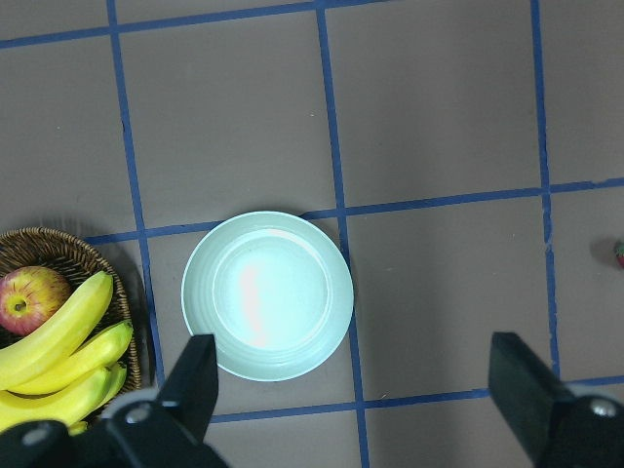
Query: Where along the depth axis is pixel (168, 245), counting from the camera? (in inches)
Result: 21
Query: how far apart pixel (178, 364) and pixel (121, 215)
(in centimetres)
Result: 46
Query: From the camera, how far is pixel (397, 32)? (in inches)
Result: 20
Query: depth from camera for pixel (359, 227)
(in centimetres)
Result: 53
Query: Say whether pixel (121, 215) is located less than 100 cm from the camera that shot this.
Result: Yes.
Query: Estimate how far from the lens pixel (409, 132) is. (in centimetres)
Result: 52
